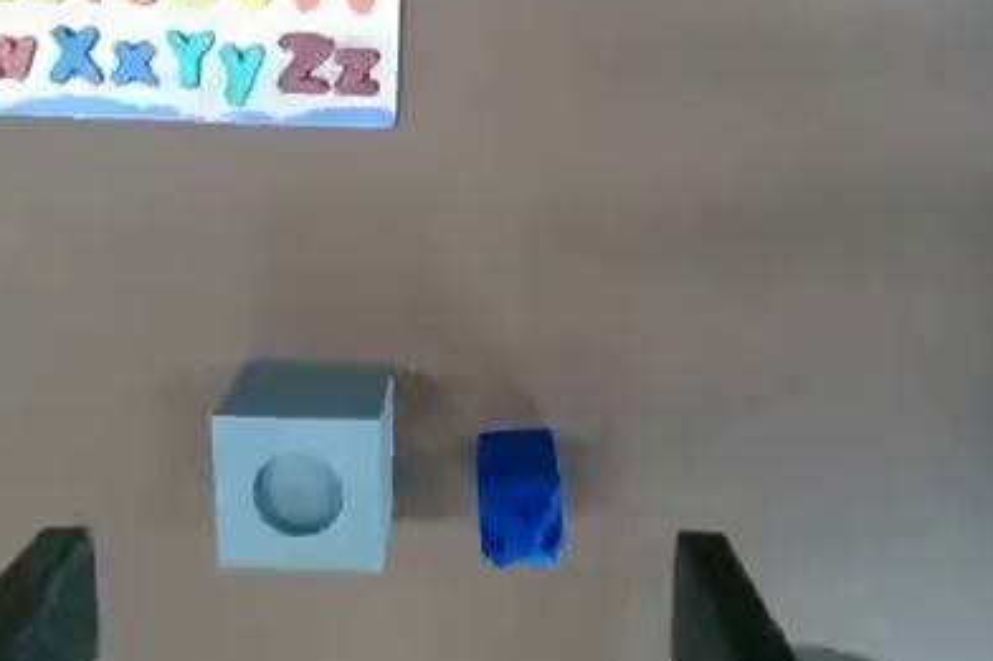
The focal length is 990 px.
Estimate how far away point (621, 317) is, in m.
0.577
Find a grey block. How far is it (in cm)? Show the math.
Location: (300, 469)
Edges: (299, 568), (306, 363)
Size in pixels = sqrt((306 - 299)**2 + (568 - 363)**2) = 205 px
True size ~ 11.6 cm
Depth = focal length * true size / size in pixels = 990 * 11.6 / 205 = 56.0 cm
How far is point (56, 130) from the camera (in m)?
0.562
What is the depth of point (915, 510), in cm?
59.7
